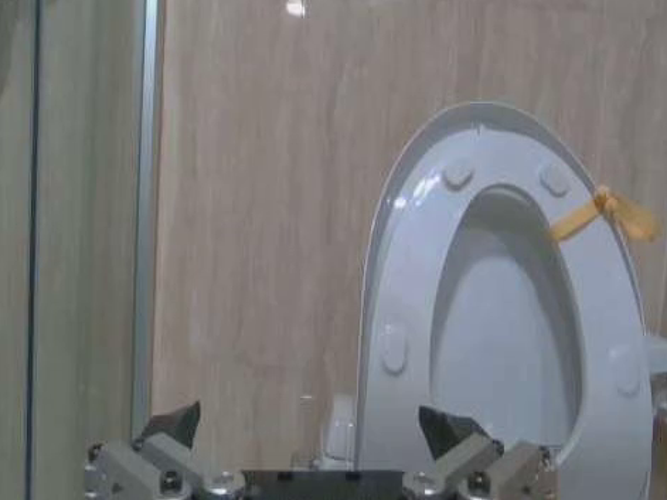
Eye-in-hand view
Q1. How far from the camera would you say the surface at (285, 199) is? No need to be exact.
A1. Somewhere near 0.99 m.

Q2. Any idea how far the surface at (315, 165) is from the surface at (459, 220)? No need to be exact.
A2. Just about 0.41 m.

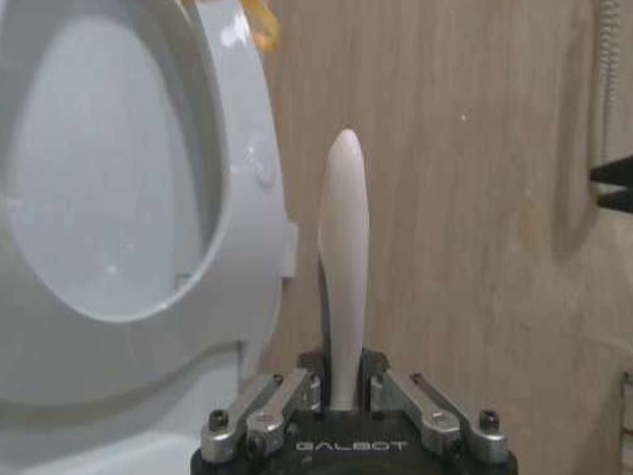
Q3. How far from the camera would you say the surface at (310, 291) is? No need to be exact.
A3. Somewhere near 0.87 m.

Q4. Any idea how far the surface at (198, 61) is from the surface at (29, 228)? No need to be exact.
A4. Just about 0.21 m.

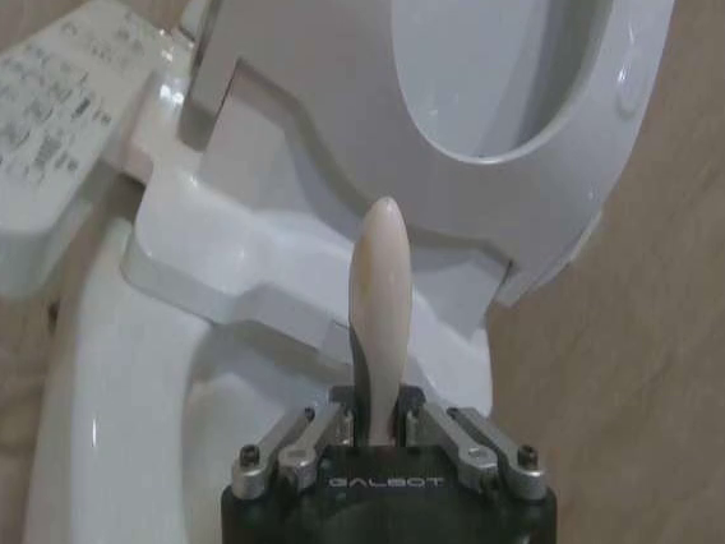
Q5. How far from the camera would you say the surface at (4, 379) is? No need to be exact.
A5. Somewhere near 0.63 m.

Q6. Any idea how far the surface at (4, 379) is from the surface at (157, 169)? No need to be exact.
A6. Just about 0.53 m.

